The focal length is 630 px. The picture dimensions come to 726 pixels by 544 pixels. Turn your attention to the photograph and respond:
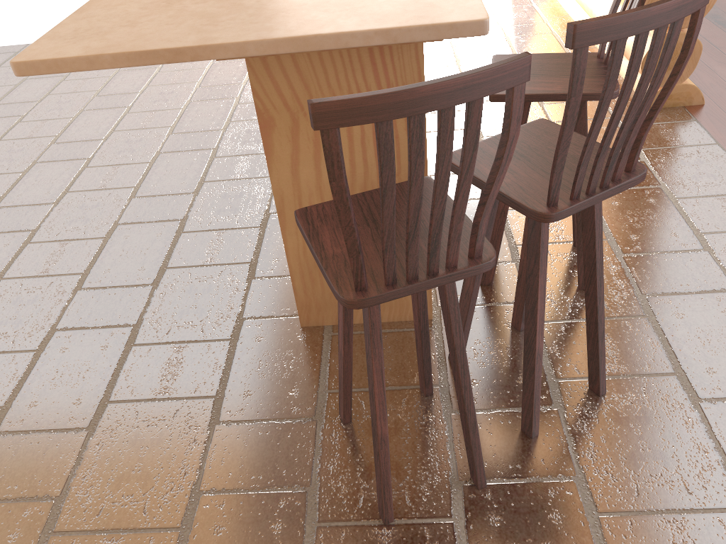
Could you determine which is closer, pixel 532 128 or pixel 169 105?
pixel 532 128

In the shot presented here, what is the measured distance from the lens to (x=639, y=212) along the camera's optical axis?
9.78 ft

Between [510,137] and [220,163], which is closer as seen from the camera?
[510,137]

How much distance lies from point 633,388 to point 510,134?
135 centimetres

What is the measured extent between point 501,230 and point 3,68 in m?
5.26

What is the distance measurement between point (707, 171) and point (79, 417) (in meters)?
3.13

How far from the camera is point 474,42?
5071mm

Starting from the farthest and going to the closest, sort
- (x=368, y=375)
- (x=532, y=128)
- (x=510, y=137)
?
(x=532, y=128) → (x=368, y=375) → (x=510, y=137)

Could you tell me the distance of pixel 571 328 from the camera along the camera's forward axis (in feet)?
7.92

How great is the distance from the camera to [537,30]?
517 centimetres

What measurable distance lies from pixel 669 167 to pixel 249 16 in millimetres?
2485

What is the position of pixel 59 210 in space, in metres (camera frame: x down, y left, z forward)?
(-0.34, 1.70, 3.52)

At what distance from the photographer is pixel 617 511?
1812 mm

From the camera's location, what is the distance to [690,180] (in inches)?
124

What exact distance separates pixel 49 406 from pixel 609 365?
206 centimetres

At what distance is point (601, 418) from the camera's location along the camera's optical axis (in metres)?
2.07

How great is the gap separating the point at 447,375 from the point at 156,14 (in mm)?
1509

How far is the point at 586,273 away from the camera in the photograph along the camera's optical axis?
1.91 m

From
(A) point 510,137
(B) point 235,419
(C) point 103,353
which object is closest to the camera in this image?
(A) point 510,137

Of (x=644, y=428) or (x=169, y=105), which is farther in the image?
(x=169, y=105)

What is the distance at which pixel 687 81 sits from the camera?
12.4 feet

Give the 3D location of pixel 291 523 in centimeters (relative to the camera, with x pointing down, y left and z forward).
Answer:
(75, 21, 188)

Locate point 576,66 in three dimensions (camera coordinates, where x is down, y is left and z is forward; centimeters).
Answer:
(-41, -43, 126)
